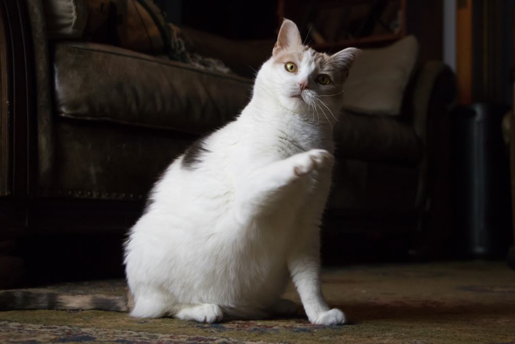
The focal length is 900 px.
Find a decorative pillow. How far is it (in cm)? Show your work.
Position in the image: (380, 78)
Endpoints: (354, 111), (414, 37)
Size in pixels = sqrt((414 - 354)^2 + (111 - 37)^2) = 95 px
Real size: about 28.6 cm
Depth = focal length * real size / size in pixels = 900 * 28.6 / 95 = 270.9 cm
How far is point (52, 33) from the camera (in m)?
1.765
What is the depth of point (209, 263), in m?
1.389
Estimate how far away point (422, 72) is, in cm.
271.0
